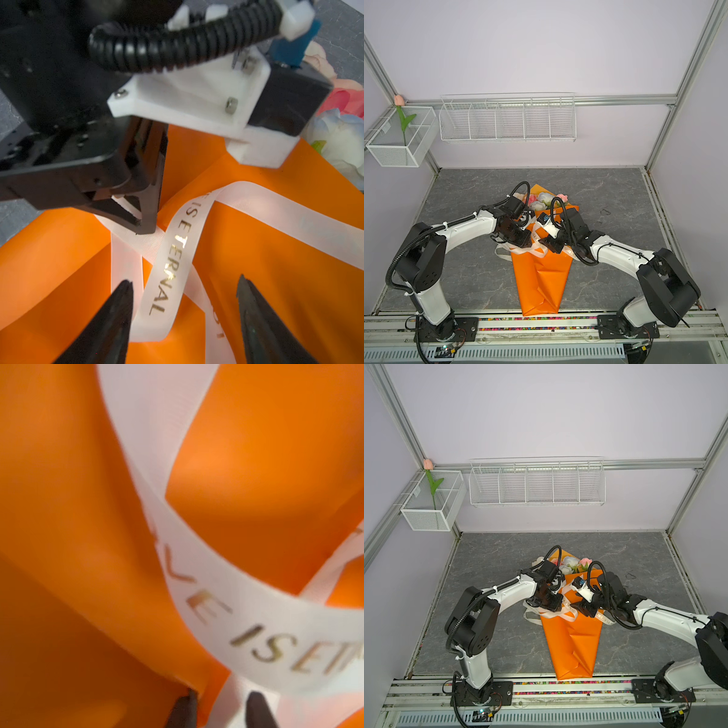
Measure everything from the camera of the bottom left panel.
Say the depth of the spot at (283,719). around 4.7 inches
At what distance from the camera does the spot at (288,457) appear? around 3.7 inches
What is the direct line distance between the spot at (283,719) and the spot at (226,389)? around 4.4 inches
Estimate the distance between the camera and the spot at (329,372). around 3.5 inches
What's the camera's distance to the spot at (225,364)? around 3.3 inches
How far does the spot at (280,463) lie from the point of view of this shot? around 3.7 inches
What's the camera's distance to the spot at (226,389)? around 3.4 inches
